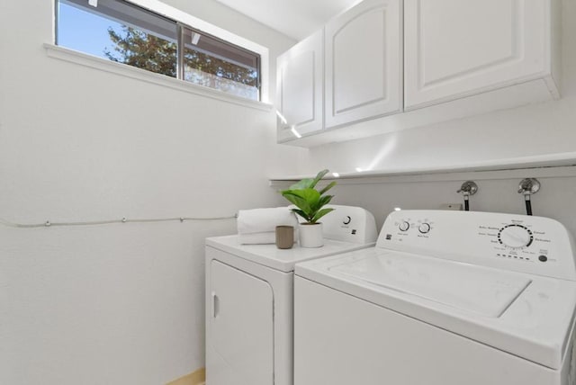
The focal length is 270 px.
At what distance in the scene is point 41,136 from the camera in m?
1.29

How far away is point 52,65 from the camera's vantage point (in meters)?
1.31

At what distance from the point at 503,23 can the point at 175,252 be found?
1.89 m

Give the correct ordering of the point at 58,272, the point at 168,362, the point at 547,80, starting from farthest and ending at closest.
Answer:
1. the point at 168,362
2. the point at 58,272
3. the point at 547,80

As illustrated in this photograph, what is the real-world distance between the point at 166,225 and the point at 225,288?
1.90 ft

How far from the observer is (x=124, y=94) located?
1.50 m

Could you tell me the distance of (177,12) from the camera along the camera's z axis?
1730 millimetres

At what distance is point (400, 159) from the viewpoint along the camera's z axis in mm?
1635

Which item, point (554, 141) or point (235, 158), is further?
point (235, 158)

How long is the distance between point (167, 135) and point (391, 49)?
1316mm

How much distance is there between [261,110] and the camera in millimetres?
2102

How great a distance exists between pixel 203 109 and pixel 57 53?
753 millimetres

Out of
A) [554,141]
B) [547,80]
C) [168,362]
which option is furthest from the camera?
[168,362]

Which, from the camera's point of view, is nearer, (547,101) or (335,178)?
(547,101)

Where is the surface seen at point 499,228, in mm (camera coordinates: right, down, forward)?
(788, 135, 1005)

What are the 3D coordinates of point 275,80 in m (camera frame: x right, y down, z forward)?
(-0.10, -0.91, 2.19)

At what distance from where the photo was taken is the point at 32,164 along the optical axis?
1.27 meters

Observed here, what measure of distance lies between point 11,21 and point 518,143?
236 centimetres

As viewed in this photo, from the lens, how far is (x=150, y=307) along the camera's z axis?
1589mm

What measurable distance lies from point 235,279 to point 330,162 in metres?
1.16

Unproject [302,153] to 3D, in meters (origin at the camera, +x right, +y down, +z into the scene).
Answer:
(0.13, -0.34, 2.33)

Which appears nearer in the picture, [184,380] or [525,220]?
[525,220]

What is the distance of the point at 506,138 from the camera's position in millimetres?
1242
